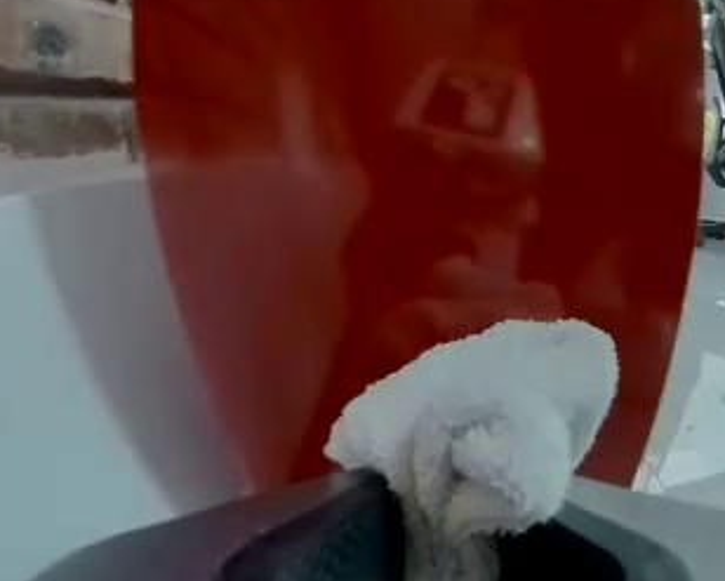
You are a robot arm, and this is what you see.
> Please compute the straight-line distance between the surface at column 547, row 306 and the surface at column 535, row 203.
37 mm
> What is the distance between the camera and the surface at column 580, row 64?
81 mm
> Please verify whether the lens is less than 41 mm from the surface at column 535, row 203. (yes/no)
No
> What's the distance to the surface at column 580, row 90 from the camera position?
84 mm
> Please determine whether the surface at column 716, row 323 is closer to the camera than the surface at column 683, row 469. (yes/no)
No
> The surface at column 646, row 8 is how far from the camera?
66 mm
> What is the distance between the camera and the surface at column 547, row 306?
111 mm
